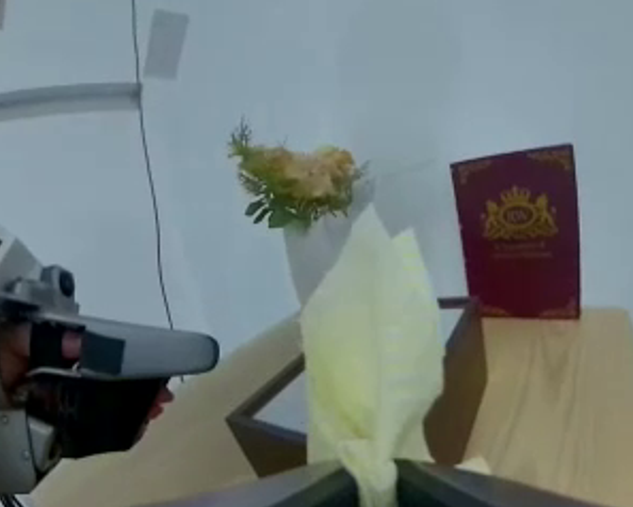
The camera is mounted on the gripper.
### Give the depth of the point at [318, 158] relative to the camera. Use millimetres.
488 mm

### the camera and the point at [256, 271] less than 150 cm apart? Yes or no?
yes

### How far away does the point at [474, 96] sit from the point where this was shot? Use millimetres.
399 mm

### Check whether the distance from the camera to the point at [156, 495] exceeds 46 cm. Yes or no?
no

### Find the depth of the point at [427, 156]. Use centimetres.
47.5 cm

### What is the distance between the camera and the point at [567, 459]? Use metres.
0.160 m

